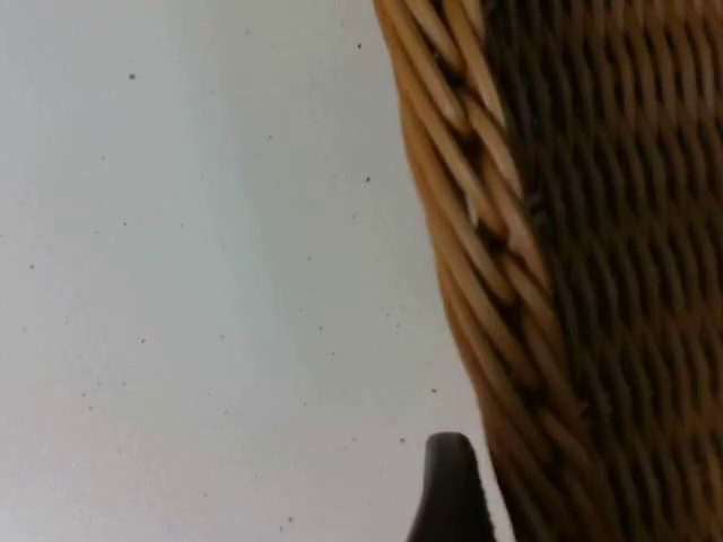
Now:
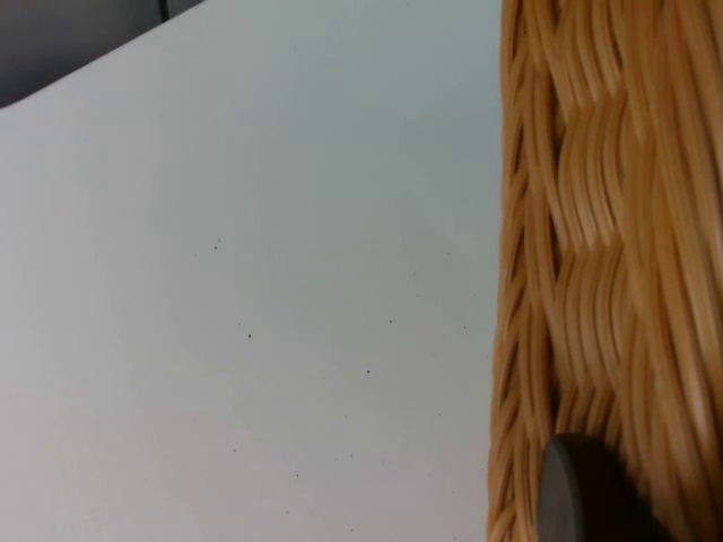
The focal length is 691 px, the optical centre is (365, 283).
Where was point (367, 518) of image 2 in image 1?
[168, 320]
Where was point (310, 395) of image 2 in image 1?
[33, 135]
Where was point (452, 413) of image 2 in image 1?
[290, 134]
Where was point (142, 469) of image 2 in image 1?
out of view
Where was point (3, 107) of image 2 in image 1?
out of view
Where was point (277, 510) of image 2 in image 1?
[10, 329]
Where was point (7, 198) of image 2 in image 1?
out of view
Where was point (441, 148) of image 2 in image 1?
out of view
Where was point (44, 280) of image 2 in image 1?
out of view
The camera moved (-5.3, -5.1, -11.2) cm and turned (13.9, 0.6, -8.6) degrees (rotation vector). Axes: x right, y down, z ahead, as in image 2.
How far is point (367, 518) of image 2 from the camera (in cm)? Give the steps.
In image 1: (168, 320)
Lens distortion: small
Without the rotation = (168, 320) rotated by (-13.9, -0.6, 8.6) degrees = (136, 461)
Parallax in x = 136 - 367 = -231 px
Pixels from centre = 136 - 365 = -229 px
Depth = (focal length * move right - pixels from centre * move ahead) / parallax = (691 * (-5.3) - (-229) * (-11.2)) / (-231) = (-3662.3 - 2564.8) / (-231) = -6227.1 / (-231) = 27.0 cm
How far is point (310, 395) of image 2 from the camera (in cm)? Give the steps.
In image 1: (33, 135)
Lens distortion: small
Without the rotation = (33, 135) rotated by (-13.9, -0.6, 8.6) degrees = (47, 257)
Parallax in x = 47 - 310 = -263 px
Pixels from centre = 47 - 365 = -318 px
Depth = (focal length * move right - pixels from centre * move ahead) / parallax = (691 * (-5.3) - (-318) * (-11.2)) / (-263) = (-3662.3 - 3561.6) / (-263) = -7223.9 / (-263) = 27.5 cm
